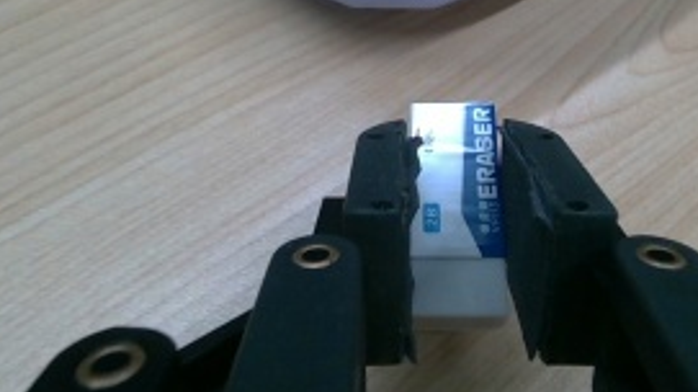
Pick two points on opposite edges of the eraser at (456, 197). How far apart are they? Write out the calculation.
Physical size ≈ 4.3 cm
Opposite edges: (452, 105), (463, 329)
Size in the image = √((463 − 452)² + (329 − 105)²) = 224 px
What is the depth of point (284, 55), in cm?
15.2
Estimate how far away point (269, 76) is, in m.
0.148
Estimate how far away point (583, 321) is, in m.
0.078
